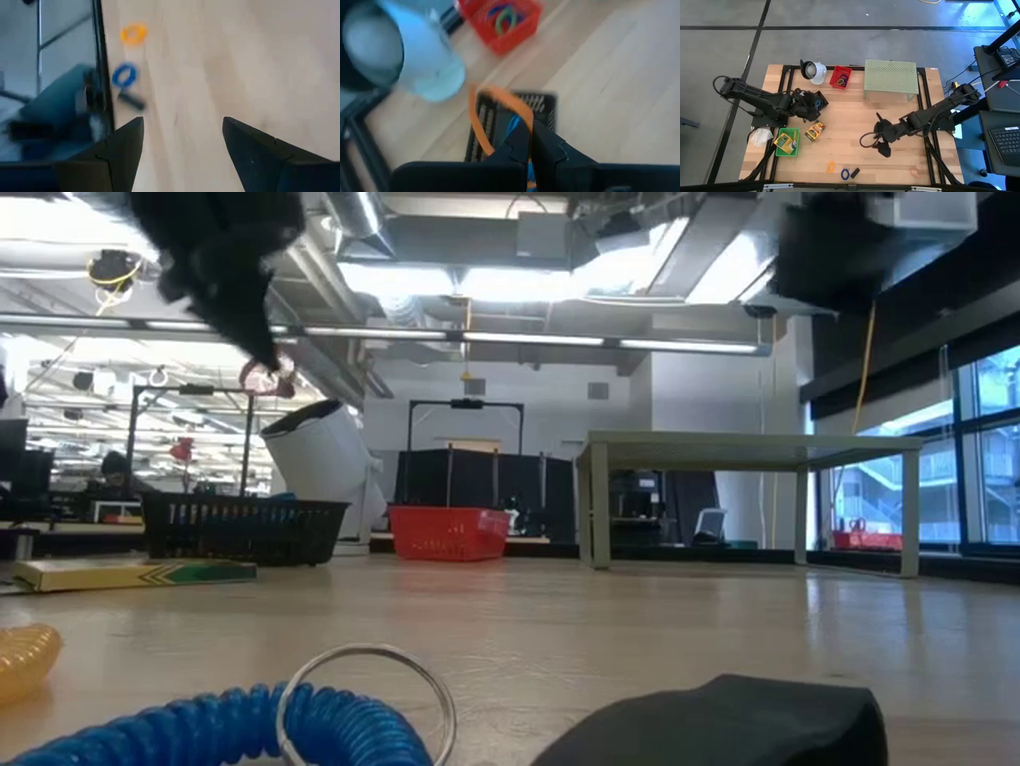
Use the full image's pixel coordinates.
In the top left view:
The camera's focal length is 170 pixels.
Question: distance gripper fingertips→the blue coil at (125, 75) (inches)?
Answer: The blue coil at (125, 75) is 10.0 inches away.

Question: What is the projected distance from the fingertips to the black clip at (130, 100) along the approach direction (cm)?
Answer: 18.8 centimetres more.

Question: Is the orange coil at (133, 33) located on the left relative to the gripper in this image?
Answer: Yes

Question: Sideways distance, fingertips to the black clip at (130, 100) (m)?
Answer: Maybe 0.080 metres left.

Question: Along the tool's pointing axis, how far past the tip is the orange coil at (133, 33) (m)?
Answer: That'd be 0.277 metres.

